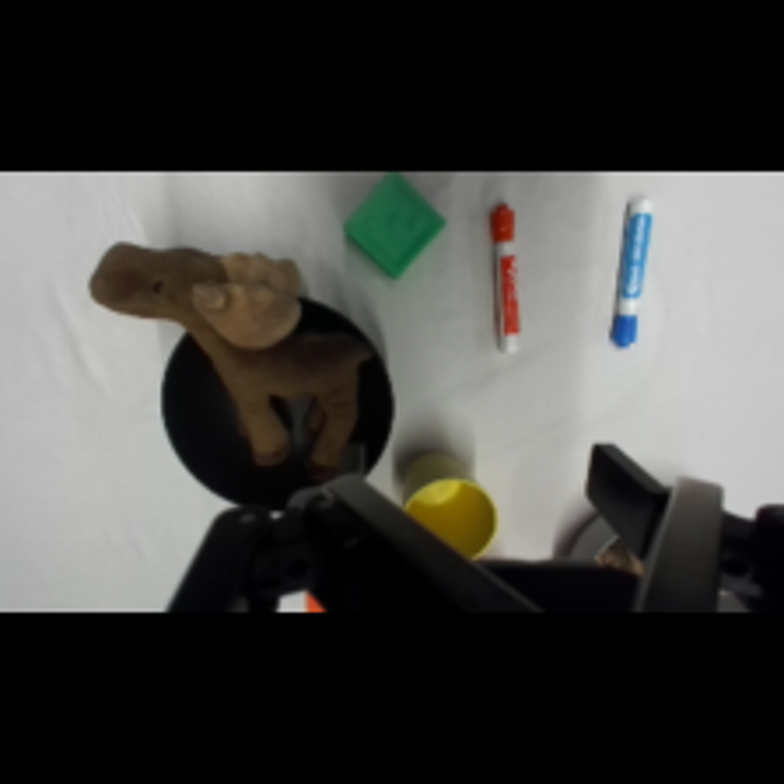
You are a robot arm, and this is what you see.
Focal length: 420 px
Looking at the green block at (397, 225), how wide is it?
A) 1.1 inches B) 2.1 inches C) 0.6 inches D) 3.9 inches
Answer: B)
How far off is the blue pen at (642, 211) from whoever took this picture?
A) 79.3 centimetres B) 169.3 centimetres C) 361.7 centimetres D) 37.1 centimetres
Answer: D)
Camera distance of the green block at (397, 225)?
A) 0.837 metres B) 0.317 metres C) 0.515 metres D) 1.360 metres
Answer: B)
